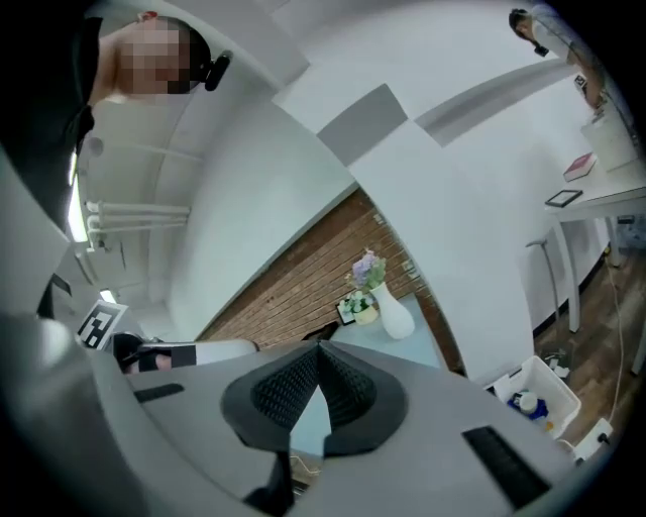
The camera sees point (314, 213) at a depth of 87.4 centimeters.
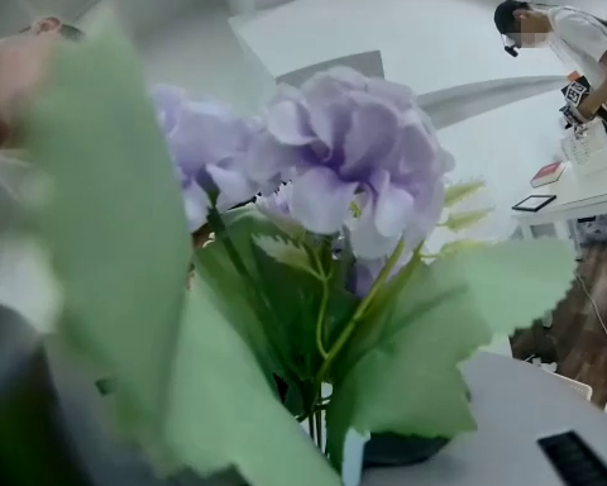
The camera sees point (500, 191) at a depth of 73.0 centimeters.
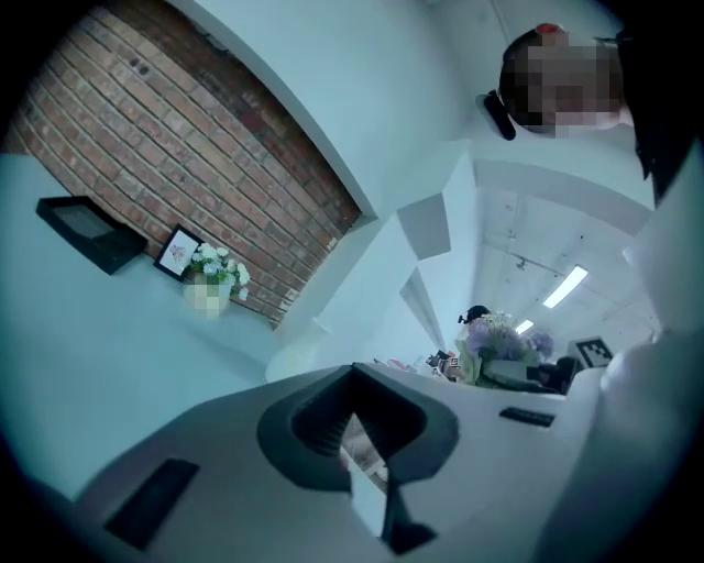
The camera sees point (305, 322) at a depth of 67.6 centimeters.
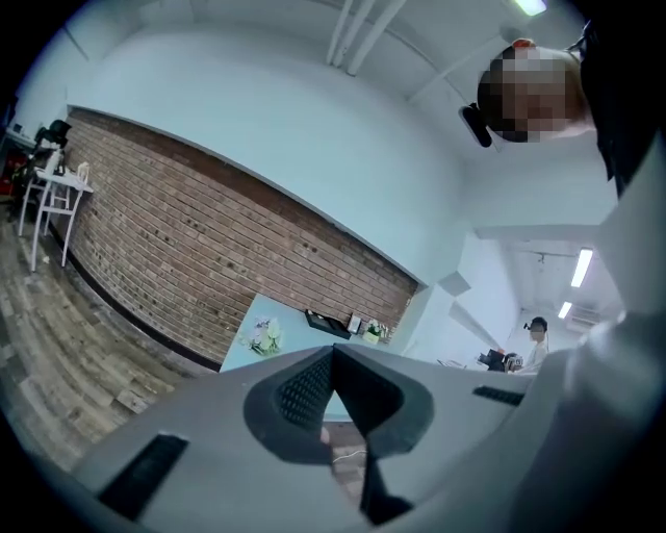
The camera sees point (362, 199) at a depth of 104.3 centimeters.
